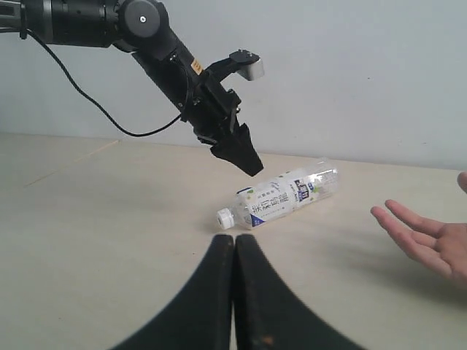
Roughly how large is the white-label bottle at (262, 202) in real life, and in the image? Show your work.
Real span ≈ 21.7 cm
Edges: (218, 221), (337, 172)
Span in pixels = √((337 − 218)² + (221 − 172)²) = 129 px
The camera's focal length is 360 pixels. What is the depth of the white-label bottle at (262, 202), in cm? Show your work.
Distance from the camera = focal length × real span / span in pixels = 360 × 21.7 / 129 = 60.6 cm
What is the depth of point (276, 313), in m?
0.073
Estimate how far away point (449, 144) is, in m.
0.638
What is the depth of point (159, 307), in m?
0.453
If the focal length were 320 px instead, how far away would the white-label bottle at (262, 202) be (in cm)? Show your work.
Distance from the camera = focal length × real span / span in pixels = 320 × 21.7 / 129 = 53.8 cm
